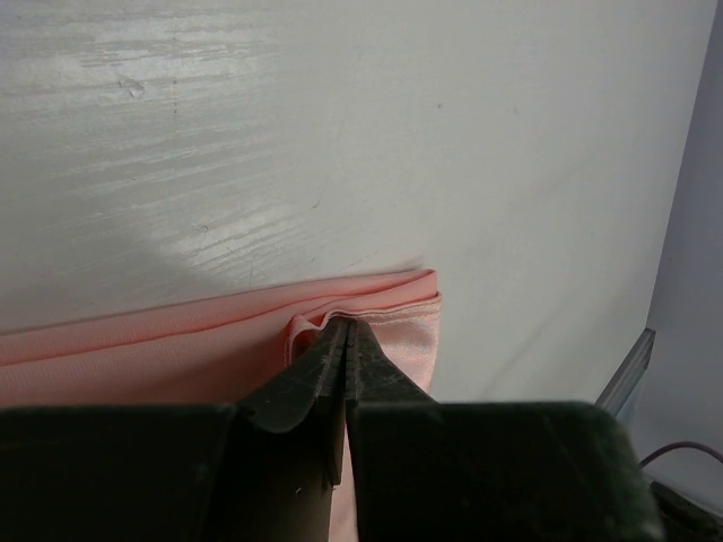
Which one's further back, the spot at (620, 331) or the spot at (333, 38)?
I'd go with the spot at (620, 331).
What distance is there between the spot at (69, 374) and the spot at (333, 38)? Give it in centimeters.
The distance is about 10.9 centimetres.
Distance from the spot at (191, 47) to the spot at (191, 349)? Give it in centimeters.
7.3 centimetres or so.
